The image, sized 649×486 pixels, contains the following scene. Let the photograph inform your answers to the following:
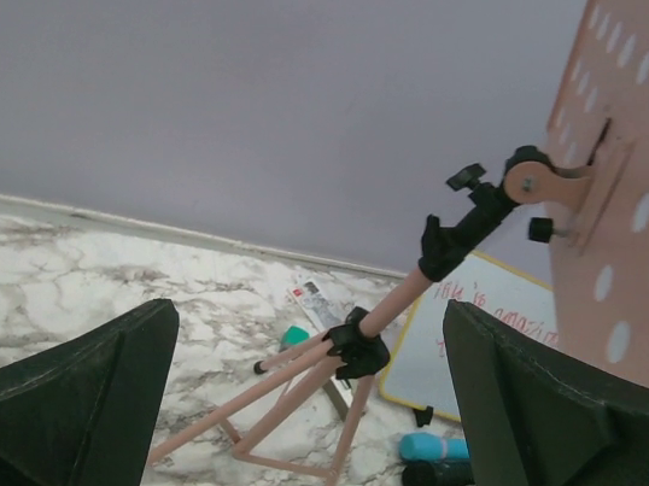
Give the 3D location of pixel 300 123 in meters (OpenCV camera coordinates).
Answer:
(-0.035, -0.177, 0.704)

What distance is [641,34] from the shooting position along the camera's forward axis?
27.3 cm

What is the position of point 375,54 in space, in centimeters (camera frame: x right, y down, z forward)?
(6.9, -25.3, 63.8)

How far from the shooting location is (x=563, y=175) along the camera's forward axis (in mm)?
291

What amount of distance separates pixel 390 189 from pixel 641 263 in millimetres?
671

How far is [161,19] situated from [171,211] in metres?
0.318

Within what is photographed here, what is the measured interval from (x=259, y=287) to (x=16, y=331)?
1.185 feet

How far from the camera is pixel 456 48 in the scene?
65.4 centimetres

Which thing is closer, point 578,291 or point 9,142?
point 578,291

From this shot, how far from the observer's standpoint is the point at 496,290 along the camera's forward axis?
31.21 inches

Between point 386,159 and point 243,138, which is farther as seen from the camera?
point 386,159

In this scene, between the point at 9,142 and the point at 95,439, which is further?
the point at 9,142

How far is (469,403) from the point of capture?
0.400 ft

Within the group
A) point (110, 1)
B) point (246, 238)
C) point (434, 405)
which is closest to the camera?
point (110, 1)

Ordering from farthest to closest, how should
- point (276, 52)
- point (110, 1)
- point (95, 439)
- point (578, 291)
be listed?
point (276, 52) > point (110, 1) > point (578, 291) > point (95, 439)

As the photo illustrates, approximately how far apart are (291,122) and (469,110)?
0.287m

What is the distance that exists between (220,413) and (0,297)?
33.7cm

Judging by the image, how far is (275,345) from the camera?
74.8 cm

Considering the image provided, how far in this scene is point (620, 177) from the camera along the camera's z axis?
0.803 feet

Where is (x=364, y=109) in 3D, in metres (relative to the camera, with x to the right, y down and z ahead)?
(0.060, -0.199, 0.707)

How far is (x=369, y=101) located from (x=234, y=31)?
0.218 m

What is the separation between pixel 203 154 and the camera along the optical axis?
2.340 ft

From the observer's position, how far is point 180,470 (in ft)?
1.810
